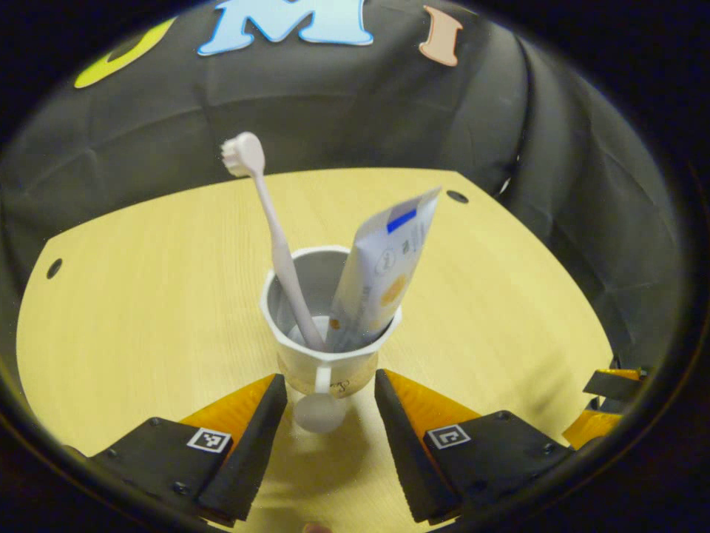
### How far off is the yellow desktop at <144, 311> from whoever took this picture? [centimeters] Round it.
17 centimeters

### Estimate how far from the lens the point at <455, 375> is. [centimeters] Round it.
20 centimeters

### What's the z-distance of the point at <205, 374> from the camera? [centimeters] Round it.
15 centimeters

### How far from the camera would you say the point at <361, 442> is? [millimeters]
146 millimeters

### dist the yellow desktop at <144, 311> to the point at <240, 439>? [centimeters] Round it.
22 centimeters

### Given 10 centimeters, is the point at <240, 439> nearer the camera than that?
yes

